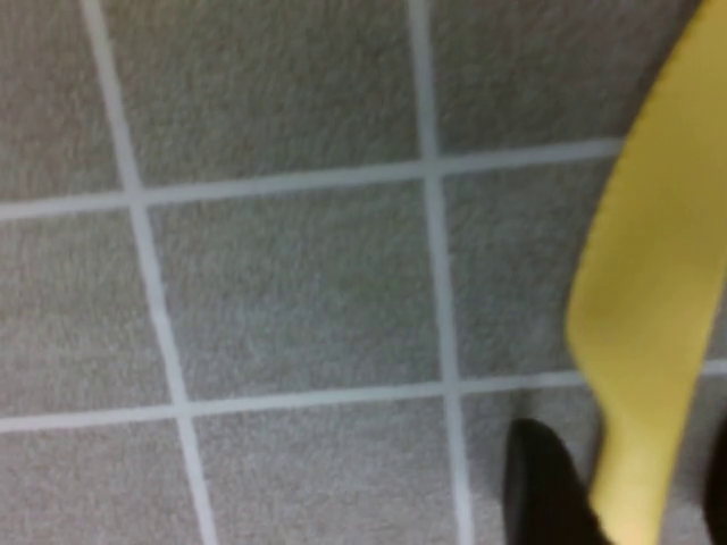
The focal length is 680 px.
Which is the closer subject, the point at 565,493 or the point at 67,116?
the point at 565,493

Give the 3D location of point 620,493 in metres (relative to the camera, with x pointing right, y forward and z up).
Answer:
(0.051, 0.133, -0.041)

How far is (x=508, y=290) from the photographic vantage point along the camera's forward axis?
0.13 meters

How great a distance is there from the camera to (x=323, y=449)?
0.445 feet

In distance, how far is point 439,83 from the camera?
0.376 ft

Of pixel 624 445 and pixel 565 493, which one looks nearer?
pixel 565 493

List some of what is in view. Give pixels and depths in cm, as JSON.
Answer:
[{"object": "yellow knife", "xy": [654, 318], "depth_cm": 12.1}]

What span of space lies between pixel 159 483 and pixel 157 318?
36mm

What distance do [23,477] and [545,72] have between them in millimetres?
125

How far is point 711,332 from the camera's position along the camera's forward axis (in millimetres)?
126

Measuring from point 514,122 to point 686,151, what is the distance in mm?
28

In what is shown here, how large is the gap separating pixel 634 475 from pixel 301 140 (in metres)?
0.09

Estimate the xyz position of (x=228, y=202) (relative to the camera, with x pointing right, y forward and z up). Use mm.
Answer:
(-22, 121, 14)

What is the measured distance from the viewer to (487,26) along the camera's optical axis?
11.1 centimetres

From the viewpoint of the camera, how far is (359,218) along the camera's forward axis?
0.12 metres

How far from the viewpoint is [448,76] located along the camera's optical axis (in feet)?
0.37

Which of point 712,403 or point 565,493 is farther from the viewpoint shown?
point 712,403

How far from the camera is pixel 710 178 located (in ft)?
0.37
